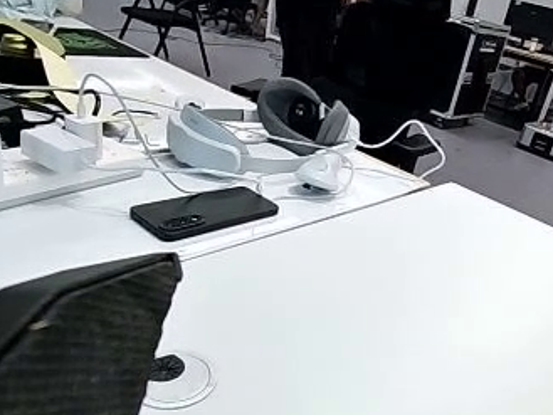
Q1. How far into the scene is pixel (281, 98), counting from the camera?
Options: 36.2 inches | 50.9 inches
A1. 36.2 inches

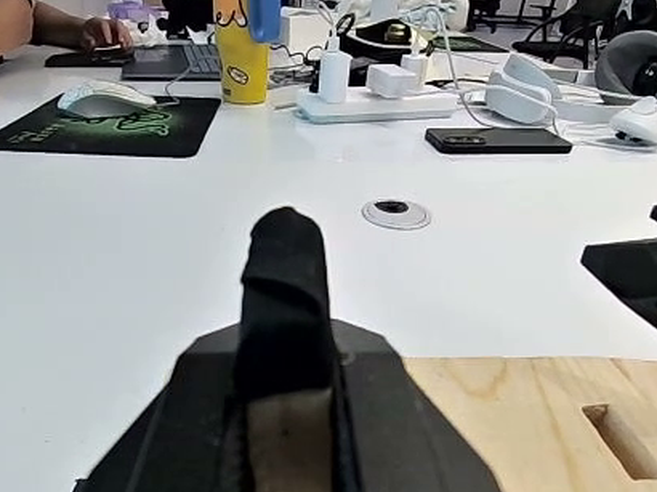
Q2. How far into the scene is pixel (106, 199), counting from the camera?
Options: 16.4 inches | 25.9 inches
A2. 16.4 inches

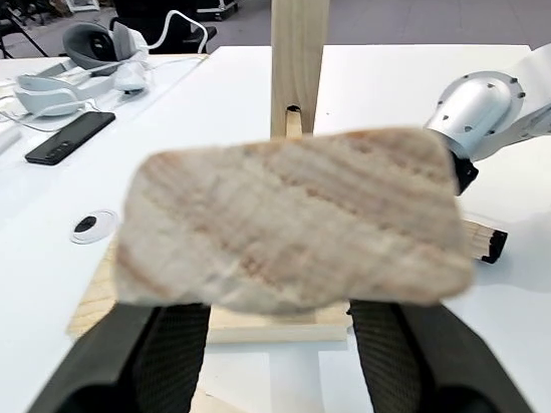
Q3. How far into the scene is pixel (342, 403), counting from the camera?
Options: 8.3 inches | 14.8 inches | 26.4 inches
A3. 8.3 inches

